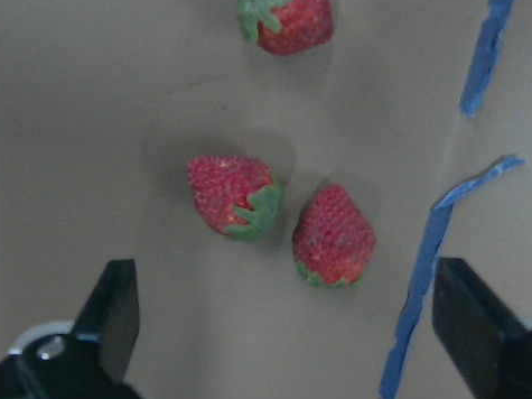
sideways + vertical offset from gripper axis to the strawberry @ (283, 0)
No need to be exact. Left: 0mm / up: 83mm
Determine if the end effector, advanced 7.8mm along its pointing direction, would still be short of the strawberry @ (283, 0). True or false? True
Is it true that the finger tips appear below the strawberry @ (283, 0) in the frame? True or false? True
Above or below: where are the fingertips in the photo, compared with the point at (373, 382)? Above
